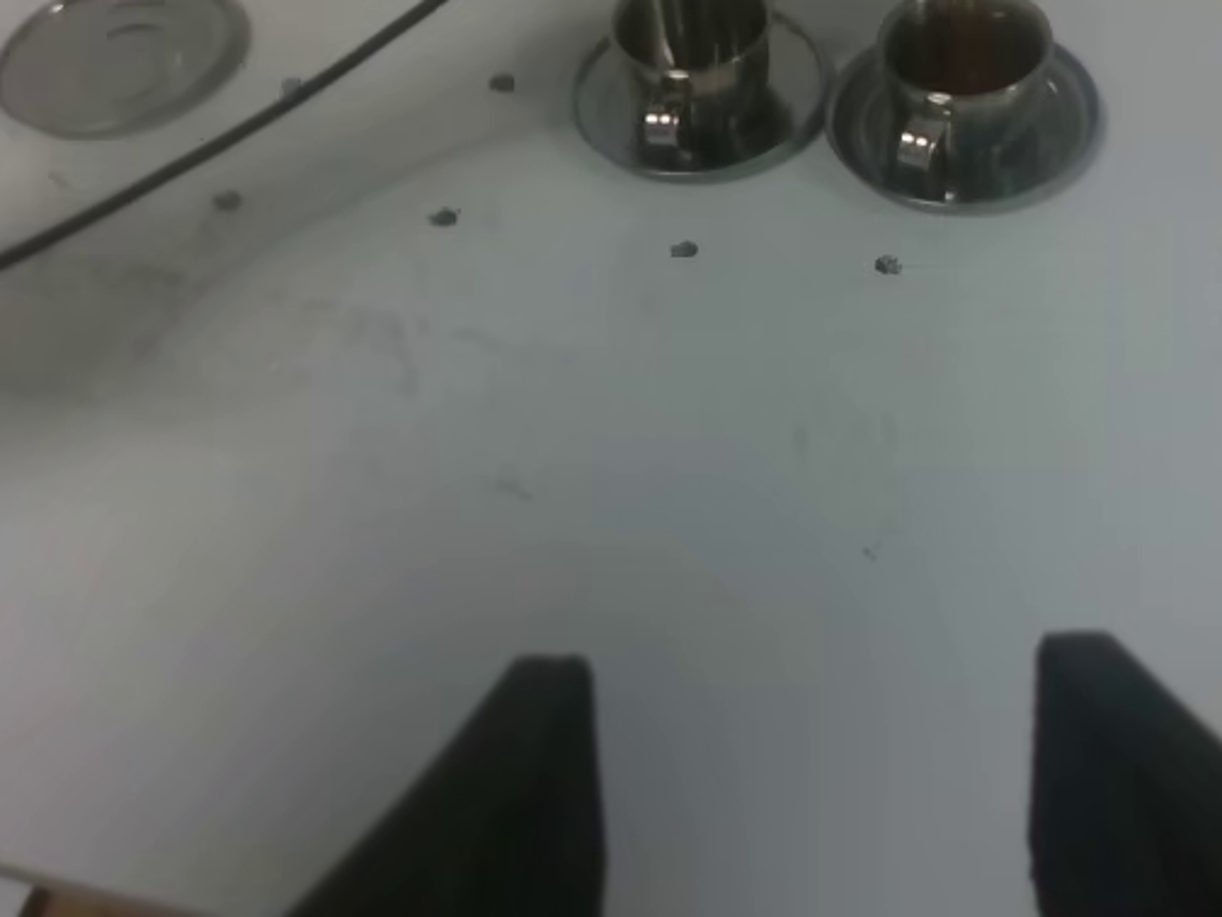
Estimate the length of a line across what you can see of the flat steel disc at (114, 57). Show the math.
True span ≈ 9.6 cm
Opposite edges: (4, 109), (235, 2)
Span in the image = √((235 − 4)² + (109 − 2)²) = 255 px
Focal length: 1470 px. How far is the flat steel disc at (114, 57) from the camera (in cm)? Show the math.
Depth = focal length × true span ÷ span in the image = 1470 × 9.6 ÷ 255 = 55.3 cm
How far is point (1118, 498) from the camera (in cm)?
41.9
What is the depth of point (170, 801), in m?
0.39
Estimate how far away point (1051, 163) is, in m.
0.50
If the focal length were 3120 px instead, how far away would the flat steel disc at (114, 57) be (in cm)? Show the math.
Depth = focal length × true span ÷ span in the image = 3120 × 9.6 ÷ 255 = 117.5 cm
